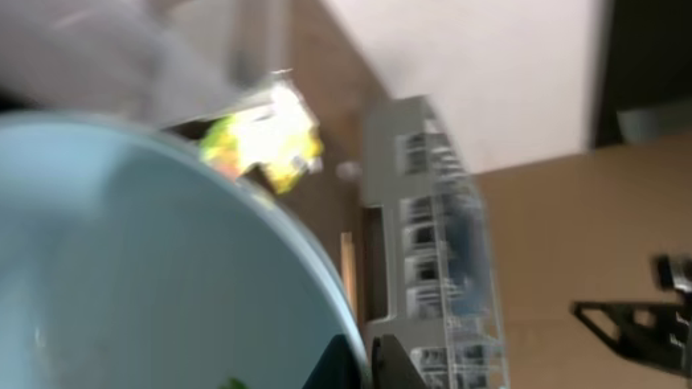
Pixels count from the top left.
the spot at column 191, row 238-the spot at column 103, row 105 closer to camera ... the spot at column 191, row 238
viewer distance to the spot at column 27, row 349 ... 123 mm
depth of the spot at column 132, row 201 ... 123 mm
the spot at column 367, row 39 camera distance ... 679 mm
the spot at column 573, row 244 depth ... 1049 mm
